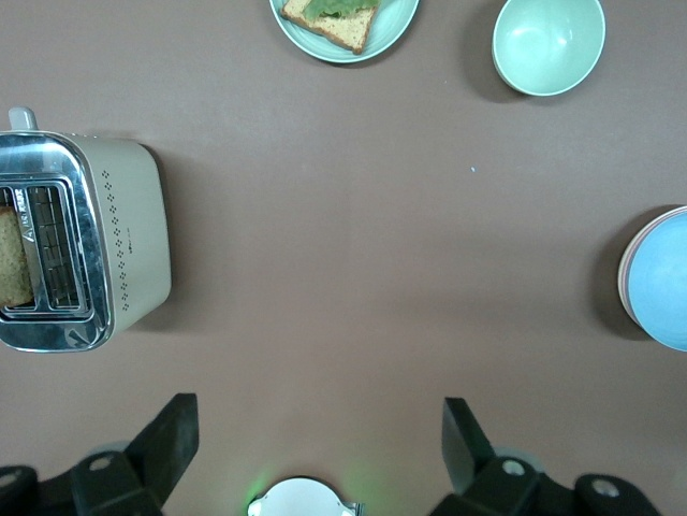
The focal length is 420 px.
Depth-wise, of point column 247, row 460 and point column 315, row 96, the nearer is point column 315, row 96.
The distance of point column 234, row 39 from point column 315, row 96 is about 0.132m.
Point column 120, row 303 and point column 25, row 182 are 0.162m apart.
